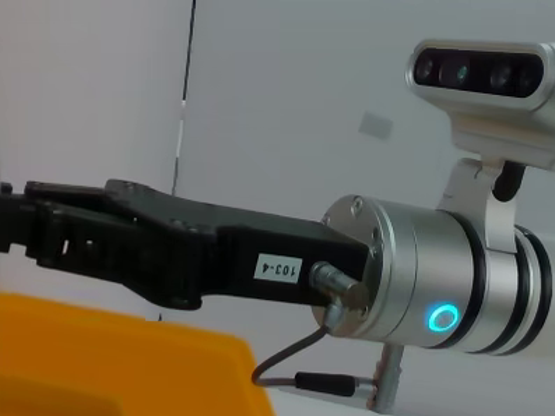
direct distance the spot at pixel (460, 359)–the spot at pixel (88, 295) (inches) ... 13
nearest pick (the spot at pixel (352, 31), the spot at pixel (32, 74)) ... spot at pixel (32, 74)
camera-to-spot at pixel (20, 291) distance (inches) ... 26
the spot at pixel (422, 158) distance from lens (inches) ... 31
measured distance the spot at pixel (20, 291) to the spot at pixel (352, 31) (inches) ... 15
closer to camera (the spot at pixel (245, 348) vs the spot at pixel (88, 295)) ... spot at pixel (245, 348)
